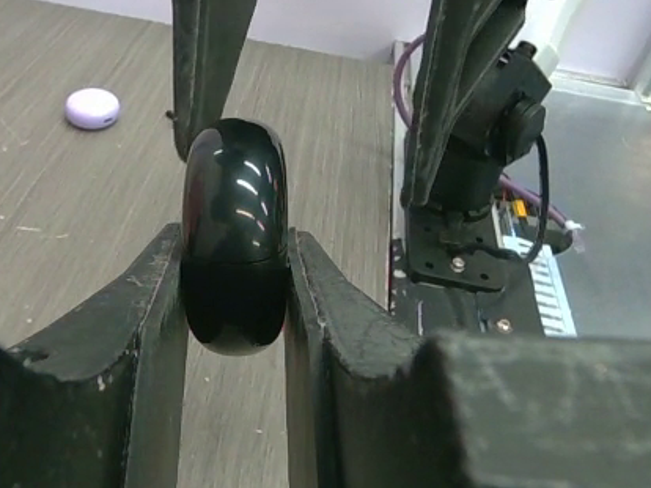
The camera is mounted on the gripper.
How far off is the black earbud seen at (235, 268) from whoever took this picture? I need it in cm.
11.5 cm

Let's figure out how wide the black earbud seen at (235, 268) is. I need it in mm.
20 mm

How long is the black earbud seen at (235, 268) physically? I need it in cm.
4.7 cm

